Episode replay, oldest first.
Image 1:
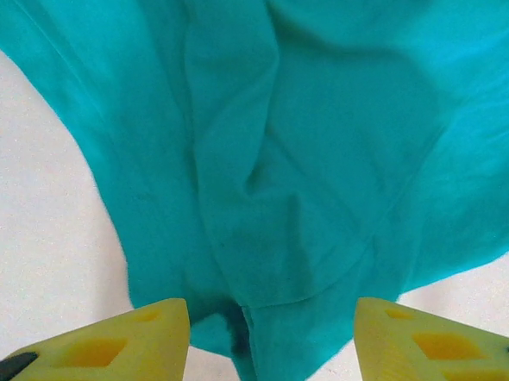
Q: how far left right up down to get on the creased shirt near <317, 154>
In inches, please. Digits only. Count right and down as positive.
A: [0.9, -0.7]
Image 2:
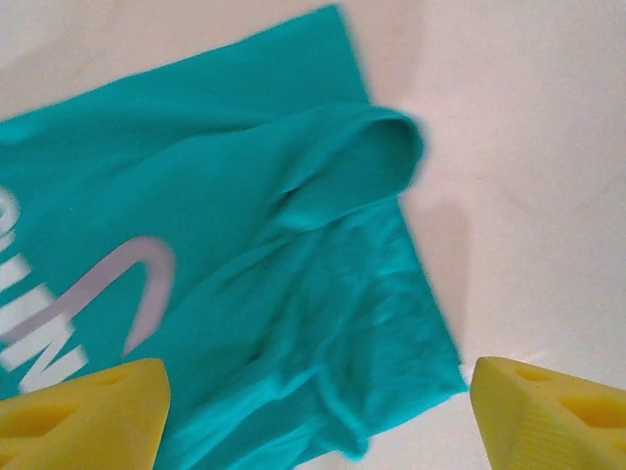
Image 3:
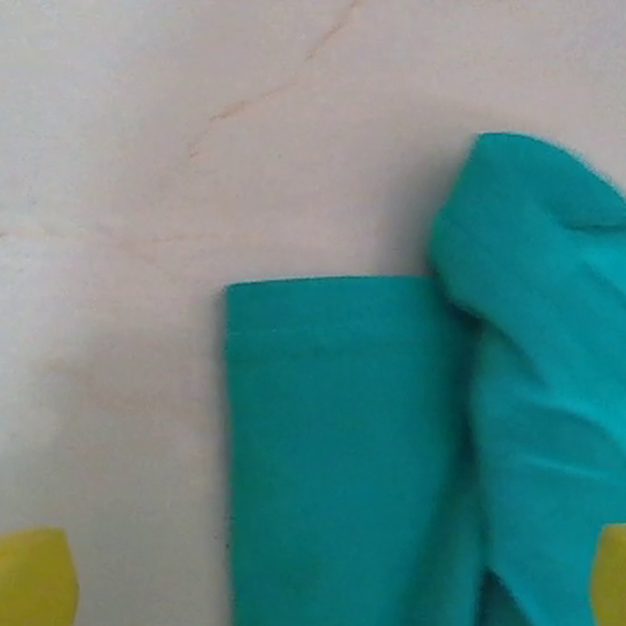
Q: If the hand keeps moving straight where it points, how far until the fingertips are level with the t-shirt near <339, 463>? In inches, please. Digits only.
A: 2.2
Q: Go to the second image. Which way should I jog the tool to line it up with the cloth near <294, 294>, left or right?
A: left
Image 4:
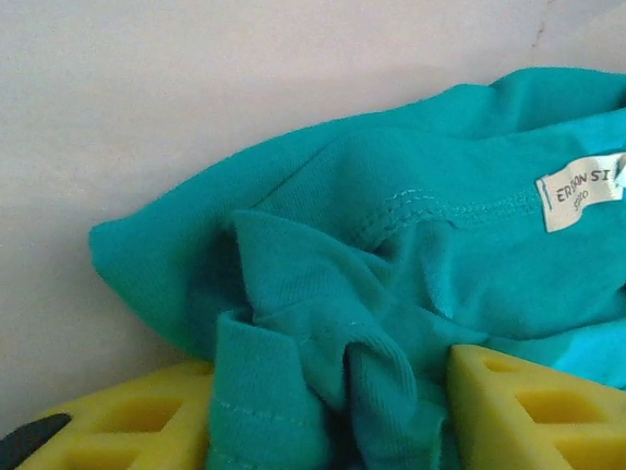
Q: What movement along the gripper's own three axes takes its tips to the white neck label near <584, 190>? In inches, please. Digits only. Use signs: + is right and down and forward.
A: [2.6, -0.9, 1.8]
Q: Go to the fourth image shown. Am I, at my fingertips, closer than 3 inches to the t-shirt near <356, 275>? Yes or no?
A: yes
